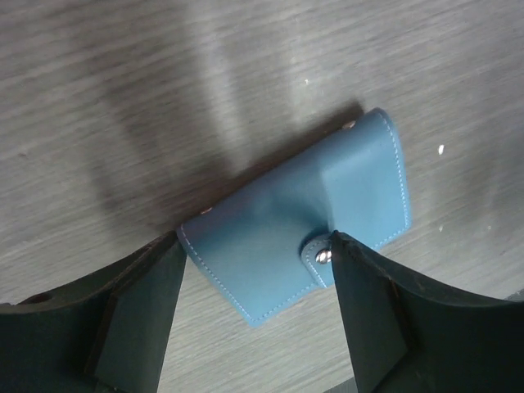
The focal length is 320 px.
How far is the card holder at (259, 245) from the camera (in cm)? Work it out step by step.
Real size ~ 10.5 cm
Edge pixels: (211, 281), (403, 166)
Size in the image = sqrt((403 - 211)**2 + (281 - 166)**2) = 224 px
Distance = focal length * real size / size in the image = 320 * 10.5 / 224 = 15.0 cm
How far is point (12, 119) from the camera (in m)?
0.111
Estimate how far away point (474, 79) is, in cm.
16.9
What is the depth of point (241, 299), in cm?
15.9
